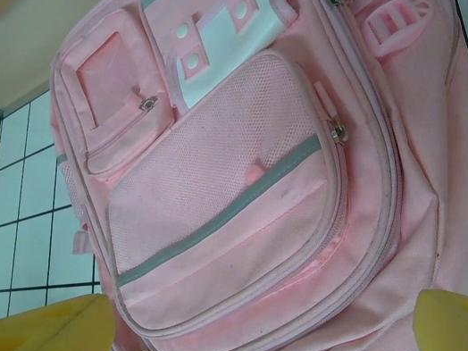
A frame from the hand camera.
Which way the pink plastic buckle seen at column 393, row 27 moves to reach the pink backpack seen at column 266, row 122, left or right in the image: left.
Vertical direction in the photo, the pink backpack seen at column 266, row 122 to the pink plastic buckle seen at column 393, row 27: up.
